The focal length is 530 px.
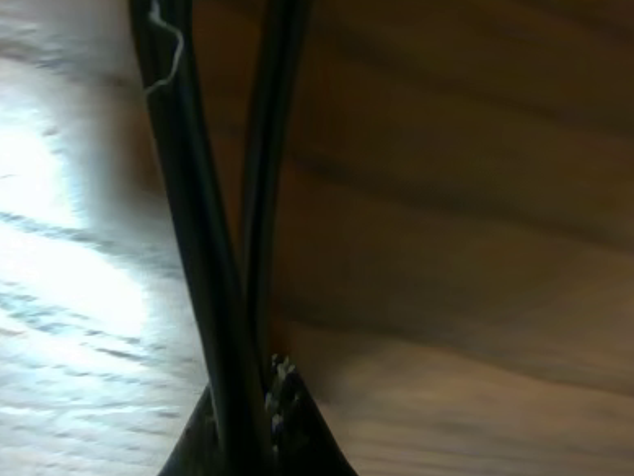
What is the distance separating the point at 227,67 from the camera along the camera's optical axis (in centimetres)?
6.7

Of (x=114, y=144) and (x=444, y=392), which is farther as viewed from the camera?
(x=444, y=392)

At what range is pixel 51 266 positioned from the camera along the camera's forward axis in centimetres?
7.9

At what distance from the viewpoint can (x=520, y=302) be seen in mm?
97

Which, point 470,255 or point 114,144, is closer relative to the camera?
point 114,144

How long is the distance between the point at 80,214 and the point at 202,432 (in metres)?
0.036

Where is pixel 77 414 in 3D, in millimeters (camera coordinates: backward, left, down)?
(-97, 46, 34)

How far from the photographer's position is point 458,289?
9.3 centimetres

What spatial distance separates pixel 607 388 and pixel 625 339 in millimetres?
13

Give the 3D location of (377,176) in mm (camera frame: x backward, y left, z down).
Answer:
(-79, -8, -9)

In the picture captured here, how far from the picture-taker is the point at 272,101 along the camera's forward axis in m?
0.070

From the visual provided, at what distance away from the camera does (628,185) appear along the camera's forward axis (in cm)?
8.7

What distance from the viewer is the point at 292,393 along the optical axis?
8.0 cm

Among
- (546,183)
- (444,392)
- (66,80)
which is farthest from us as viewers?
(444,392)

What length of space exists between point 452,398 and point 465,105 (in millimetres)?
60

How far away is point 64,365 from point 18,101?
0.161ft

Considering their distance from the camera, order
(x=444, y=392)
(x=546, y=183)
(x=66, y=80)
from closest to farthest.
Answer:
(x=66, y=80)
(x=546, y=183)
(x=444, y=392)

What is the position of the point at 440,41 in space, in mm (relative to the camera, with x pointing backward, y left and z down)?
(-70, -16, -25)

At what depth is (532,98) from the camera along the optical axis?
0.076 metres

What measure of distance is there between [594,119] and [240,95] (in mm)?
50

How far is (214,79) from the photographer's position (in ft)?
0.222

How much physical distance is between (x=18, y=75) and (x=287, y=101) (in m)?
0.035
